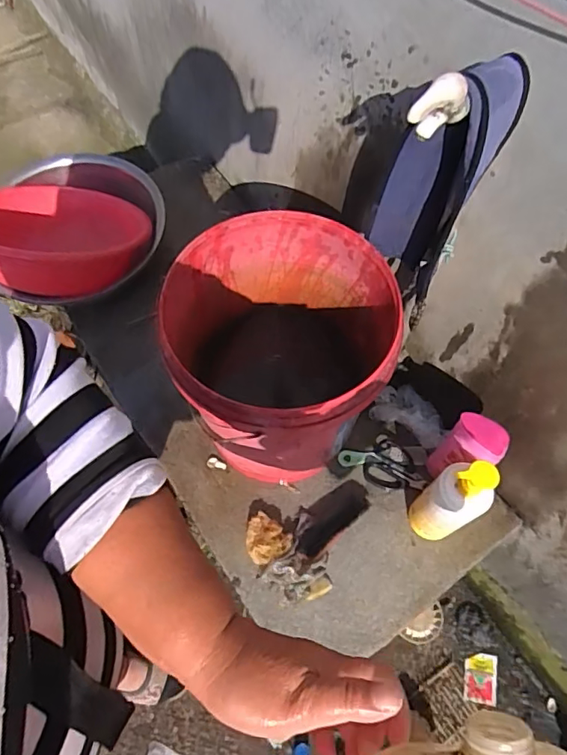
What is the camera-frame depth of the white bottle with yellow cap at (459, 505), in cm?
79.8
